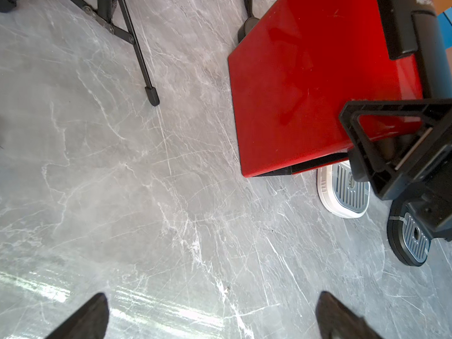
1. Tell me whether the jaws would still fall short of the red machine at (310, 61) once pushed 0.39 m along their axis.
nope
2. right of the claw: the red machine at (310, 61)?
yep
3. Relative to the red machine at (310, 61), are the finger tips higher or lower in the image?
lower
